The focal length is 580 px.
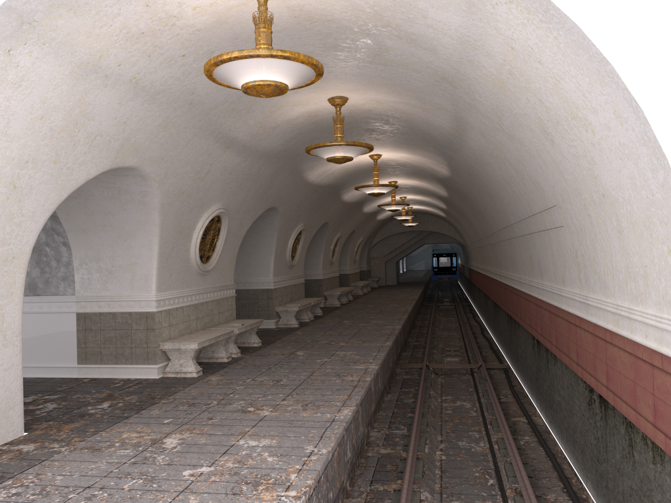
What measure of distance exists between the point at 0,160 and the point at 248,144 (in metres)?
4.45

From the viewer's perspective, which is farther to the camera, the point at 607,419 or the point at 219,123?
the point at 219,123

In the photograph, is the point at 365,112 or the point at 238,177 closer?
the point at 365,112

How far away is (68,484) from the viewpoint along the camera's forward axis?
444 cm

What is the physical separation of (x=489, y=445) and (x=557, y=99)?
5.67 m

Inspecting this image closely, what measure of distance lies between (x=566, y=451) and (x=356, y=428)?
10.4 ft

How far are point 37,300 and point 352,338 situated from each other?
5914 mm

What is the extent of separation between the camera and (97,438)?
18.4 feet

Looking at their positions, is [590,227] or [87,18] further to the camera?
[590,227]

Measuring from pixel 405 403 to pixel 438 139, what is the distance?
4777mm

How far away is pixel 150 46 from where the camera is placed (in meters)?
5.45

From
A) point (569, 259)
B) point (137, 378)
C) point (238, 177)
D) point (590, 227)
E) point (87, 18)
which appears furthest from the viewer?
point (238, 177)

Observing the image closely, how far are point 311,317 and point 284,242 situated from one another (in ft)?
7.83

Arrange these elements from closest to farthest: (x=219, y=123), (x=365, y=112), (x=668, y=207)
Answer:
(x=668, y=207) < (x=219, y=123) < (x=365, y=112)

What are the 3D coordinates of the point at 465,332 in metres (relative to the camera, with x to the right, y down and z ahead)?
(4.38, 2.72, 19.57)

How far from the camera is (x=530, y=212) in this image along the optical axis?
814 centimetres

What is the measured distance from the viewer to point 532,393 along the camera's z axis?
34.8ft

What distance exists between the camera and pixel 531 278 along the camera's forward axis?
31.2 feet

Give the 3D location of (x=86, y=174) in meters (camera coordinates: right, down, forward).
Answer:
(-2.69, -0.83, 6.26)

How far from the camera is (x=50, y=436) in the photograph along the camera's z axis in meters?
5.72

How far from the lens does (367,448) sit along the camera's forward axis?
820 cm

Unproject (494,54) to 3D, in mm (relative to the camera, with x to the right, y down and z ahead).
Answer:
(1312, -1631, 4797)

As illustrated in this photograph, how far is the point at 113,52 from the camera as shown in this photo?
5.22 meters
